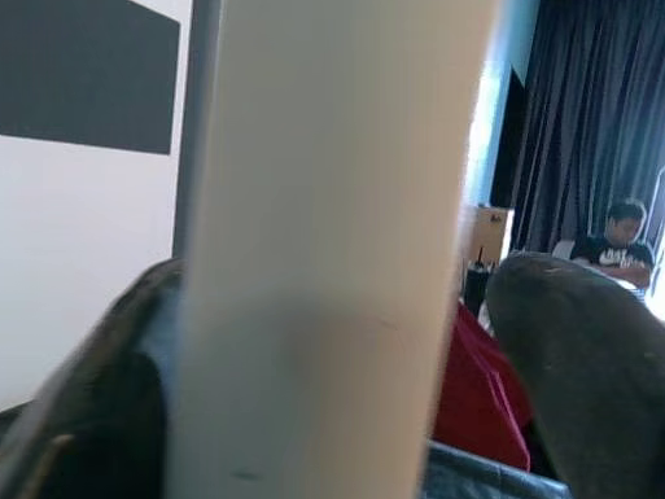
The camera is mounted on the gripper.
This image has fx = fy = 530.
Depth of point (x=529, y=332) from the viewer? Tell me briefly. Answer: Roughly 8.4 cm from the viewpoint.
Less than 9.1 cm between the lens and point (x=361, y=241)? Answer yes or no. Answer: yes
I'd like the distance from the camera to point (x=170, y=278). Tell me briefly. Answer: Approximately 7.7 cm.
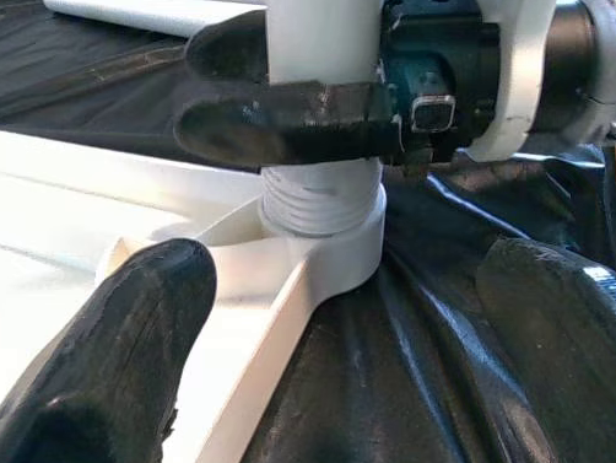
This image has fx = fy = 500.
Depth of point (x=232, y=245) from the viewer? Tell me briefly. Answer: Roughly 20.3 cm from the viewpoint.
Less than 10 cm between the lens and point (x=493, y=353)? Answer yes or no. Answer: no
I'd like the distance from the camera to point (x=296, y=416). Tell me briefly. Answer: Approximately 17.5 cm.
